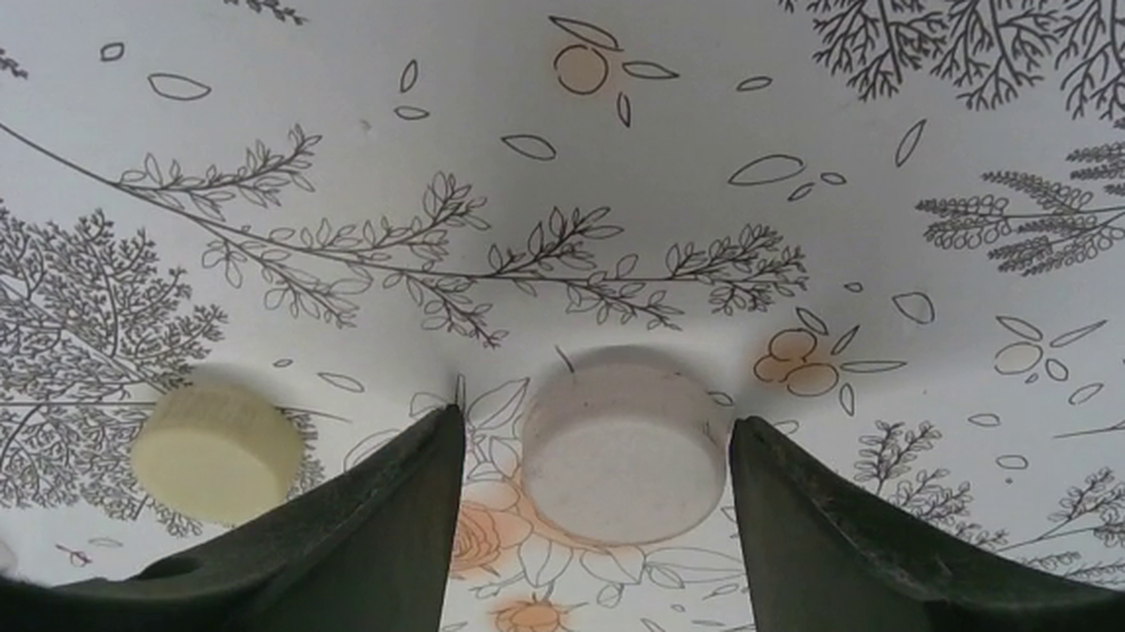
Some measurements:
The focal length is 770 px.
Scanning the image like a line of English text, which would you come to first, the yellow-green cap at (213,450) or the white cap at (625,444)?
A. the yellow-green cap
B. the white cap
A

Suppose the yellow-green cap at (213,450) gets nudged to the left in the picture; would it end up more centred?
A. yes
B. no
B

